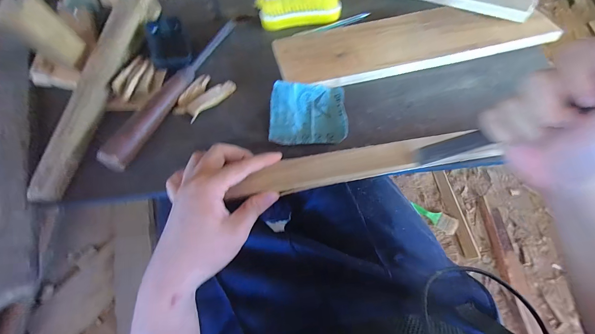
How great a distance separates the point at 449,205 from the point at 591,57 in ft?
3.10

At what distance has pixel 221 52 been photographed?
40.2 cm

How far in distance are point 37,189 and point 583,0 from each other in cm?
227.2

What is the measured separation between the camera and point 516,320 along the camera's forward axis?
2.738ft

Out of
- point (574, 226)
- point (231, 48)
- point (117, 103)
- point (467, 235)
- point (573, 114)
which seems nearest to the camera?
point (573, 114)

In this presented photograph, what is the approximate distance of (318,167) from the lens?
0.30m

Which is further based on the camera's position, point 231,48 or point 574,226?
point 231,48

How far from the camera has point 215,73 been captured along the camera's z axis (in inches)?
15.17

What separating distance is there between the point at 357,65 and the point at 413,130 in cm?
12.1

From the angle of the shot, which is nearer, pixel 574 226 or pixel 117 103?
pixel 574 226

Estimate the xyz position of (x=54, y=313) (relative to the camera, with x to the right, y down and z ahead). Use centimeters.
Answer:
(-77.1, 46.7, 87.6)

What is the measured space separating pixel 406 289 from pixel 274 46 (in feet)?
1.20

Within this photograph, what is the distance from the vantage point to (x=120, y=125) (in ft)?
1.07

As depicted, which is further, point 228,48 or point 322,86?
point 228,48

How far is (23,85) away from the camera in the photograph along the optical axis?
36.8 cm

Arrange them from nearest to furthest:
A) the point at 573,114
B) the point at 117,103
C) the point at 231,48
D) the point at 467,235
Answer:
1. the point at 573,114
2. the point at 117,103
3. the point at 231,48
4. the point at 467,235

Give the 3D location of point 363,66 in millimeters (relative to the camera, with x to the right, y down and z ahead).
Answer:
(91, -137, 373)

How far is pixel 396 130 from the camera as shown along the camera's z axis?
33.1cm

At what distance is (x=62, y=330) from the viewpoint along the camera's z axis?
899 millimetres

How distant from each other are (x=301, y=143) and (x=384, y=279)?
0.640ft

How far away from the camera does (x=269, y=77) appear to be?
1.263 ft

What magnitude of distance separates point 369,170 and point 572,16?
6.007 ft

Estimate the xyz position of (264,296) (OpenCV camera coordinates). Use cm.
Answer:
(-4.3, 17.1, 36.3)
